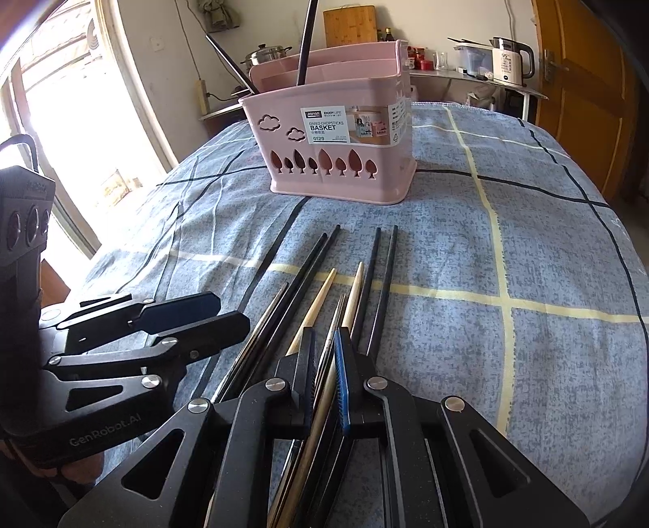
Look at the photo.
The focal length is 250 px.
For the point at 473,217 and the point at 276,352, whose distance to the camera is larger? The point at 473,217
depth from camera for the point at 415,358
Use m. 0.118 meters
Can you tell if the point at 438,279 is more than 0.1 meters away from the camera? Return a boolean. True
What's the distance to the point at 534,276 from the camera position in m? 0.125 meters
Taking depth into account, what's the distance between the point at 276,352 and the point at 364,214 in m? 0.127 meters
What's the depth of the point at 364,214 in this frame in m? 0.198 meters
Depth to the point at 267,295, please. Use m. 0.164 meters
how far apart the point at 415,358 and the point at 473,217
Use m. 0.126 meters
